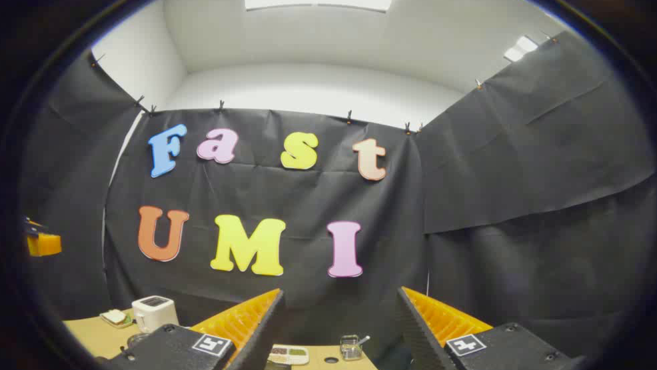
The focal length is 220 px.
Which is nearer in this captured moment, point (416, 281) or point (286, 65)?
point (416, 281)

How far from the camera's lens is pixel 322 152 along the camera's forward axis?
1.196 m

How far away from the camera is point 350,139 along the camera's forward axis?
4.153 ft

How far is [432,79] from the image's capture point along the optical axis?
2164 mm

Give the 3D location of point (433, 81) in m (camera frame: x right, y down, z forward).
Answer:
(1.302, -1.558, 2.201)

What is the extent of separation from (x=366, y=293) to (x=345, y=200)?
547 mm

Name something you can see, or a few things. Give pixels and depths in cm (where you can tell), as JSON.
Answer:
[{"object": "glass jar", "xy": [350, 347]}, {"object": "small dish", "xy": [288, 354], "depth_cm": 56.9}]

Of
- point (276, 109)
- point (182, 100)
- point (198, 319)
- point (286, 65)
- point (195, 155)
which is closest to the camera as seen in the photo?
point (198, 319)

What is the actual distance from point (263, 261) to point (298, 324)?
39.1 cm

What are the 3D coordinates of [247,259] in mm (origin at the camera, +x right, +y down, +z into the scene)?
(-394, 390, 915)

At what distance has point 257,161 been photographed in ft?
3.600

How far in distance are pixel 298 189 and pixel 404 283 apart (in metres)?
0.764

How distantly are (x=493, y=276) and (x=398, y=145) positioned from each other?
1.004m

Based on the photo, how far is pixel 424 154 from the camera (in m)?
1.194

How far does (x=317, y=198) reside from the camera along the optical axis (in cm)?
107.9

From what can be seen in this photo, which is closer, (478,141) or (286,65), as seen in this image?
(478,141)

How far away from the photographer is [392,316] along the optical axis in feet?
2.765

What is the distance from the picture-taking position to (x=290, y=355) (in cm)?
55.7
